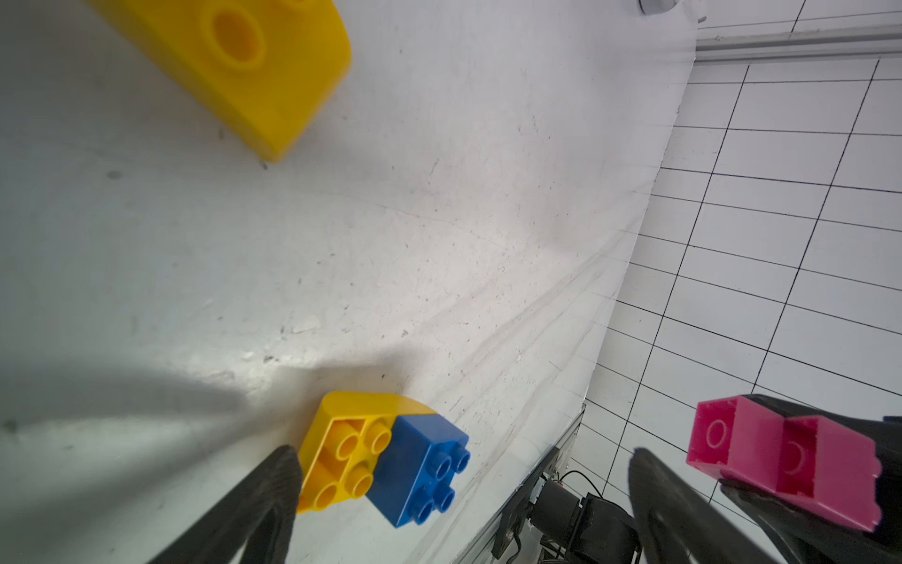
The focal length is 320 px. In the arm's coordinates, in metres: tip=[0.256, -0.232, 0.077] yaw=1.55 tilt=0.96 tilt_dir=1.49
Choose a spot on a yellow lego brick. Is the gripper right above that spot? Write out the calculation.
Yellow lego brick: pixel (349, 435)
Where the gripper would land: (343, 374)
Error right in the image ≈ -0.012 m
Error up in the image ≈ -0.006 m
Image right, in the arm's axes = (cos(yaw), sin(yaw)) = (cos(1.55), sin(1.55)) = (0.021, 1.000)
Image up, in the arm's axes = (-sin(yaw), cos(yaw)) = (-1.000, 0.021)
Move = error right × image right + error up × image up = -0.012 × (0.021, 1.000) + (-0.006) × (-1.000, 0.021) = (0.006, -0.012) m
Target = tip + move = (0.256, -0.232) + (0.006, -0.012) = (0.262, -0.244) m
Distance to move = √(0.006² + (-0.012)²) = 0.013 m
Lined up (within 0.02 m)? 0.013 < 0.02, so yes
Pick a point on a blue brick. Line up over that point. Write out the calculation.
Blue brick: pixel (421, 461)
Where the gripper would land: (343, 374)
Error right in the image ≈ 0.003 m
Error up in the image ≈ -0.024 m
Image right, in the arm's axes = (cos(yaw), sin(yaw)) = (cos(1.55), sin(1.55)) = (0.021, 1.000)
Image up, in the arm's axes = (-sin(yaw), cos(yaw)) = (-1.000, 0.021)
Move = error right × image right + error up × image up = 0.003 × (0.021, 1.000) + (-0.024) × (-1.000, 0.021) = (0.024, 0.002) m
Target = tip + move = (0.256, -0.232) + (0.024, 0.002) = (0.280, -0.230) m
Distance to move = √(0.024² + 0.002²) = 0.024 m
Lined up to begin with (within 0.02 m)? 0.024 ≥ 0.02, so no
